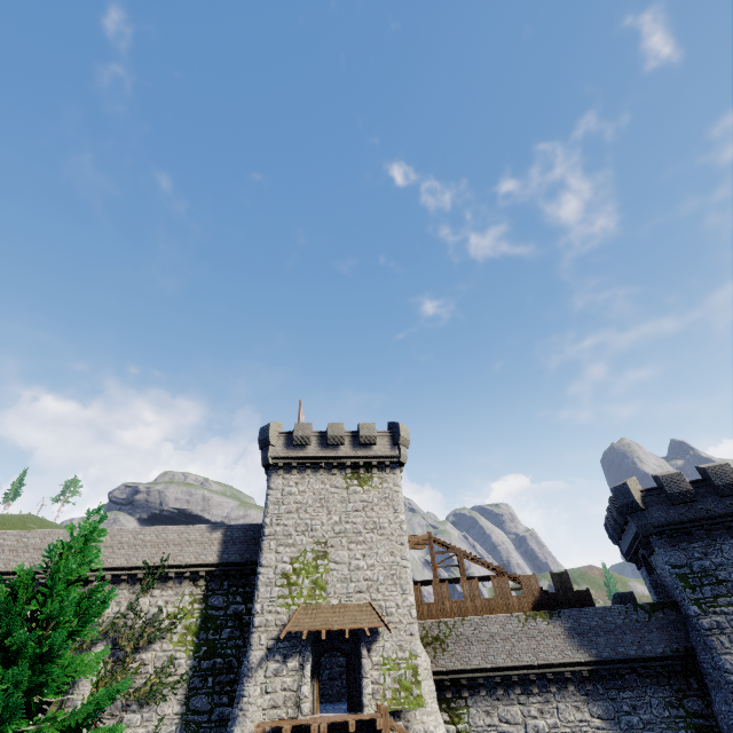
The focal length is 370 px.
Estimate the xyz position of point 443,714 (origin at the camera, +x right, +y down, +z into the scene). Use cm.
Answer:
(454, 2039, 2150)

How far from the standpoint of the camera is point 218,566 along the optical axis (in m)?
25.2

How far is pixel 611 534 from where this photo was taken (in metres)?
31.9

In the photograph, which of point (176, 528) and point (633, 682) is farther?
point (176, 528)

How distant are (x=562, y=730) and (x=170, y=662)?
74.8ft

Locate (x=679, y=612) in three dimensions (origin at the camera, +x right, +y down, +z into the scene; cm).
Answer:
(1890, 1482, 2211)

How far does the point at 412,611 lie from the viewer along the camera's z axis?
22.5m

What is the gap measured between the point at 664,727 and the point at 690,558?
8.90 metres

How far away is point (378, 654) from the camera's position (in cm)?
2097

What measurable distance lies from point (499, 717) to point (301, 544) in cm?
1491

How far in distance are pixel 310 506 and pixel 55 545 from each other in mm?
18398

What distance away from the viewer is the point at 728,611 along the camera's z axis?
20078mm

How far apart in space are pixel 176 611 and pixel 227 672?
4994mm

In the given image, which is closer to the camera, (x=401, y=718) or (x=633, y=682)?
(x=401, y=718)

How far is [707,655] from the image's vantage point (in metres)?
19.8

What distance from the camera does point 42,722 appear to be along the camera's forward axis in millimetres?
7328

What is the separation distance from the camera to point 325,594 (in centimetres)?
2256

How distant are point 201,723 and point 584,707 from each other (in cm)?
2168

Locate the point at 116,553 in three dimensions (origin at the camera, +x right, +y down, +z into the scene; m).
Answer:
(-17.13, 12.82, 25.09)

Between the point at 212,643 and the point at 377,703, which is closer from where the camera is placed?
the point at 377,703

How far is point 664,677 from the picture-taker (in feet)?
68.5
